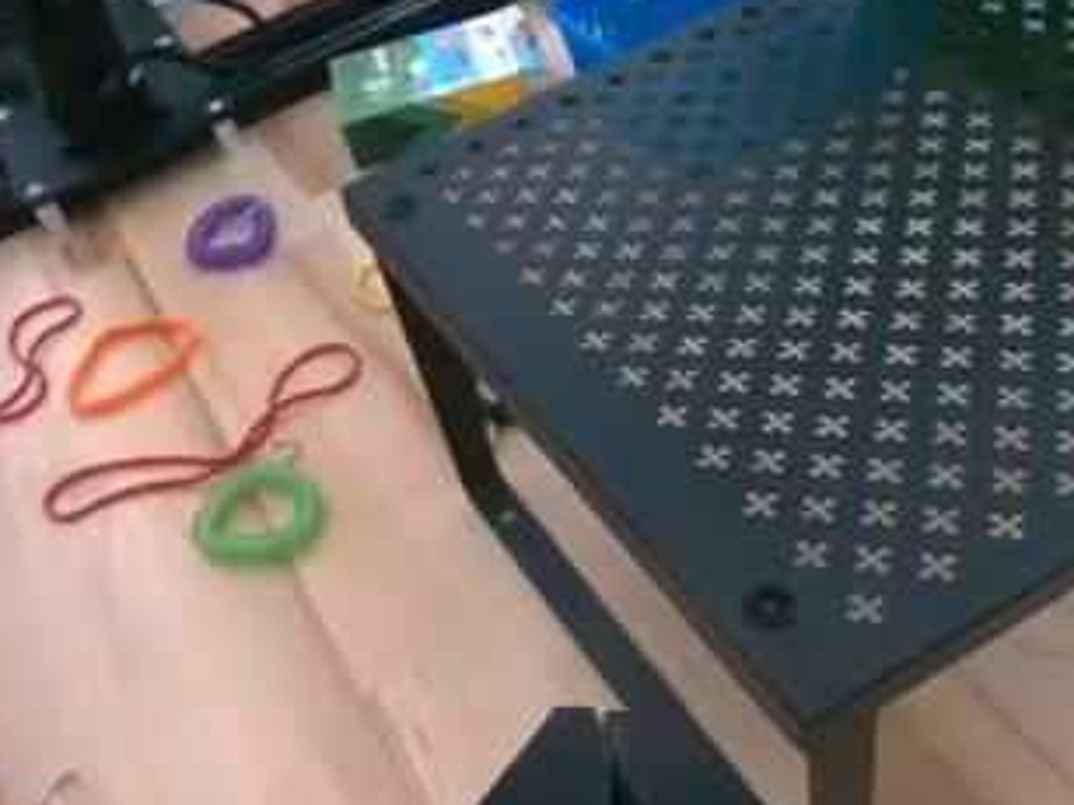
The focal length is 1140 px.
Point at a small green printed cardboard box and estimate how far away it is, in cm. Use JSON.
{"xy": [460, 75], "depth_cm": 57.9}
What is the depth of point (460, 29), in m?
0.610
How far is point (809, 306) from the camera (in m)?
0.256
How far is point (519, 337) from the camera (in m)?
0.272
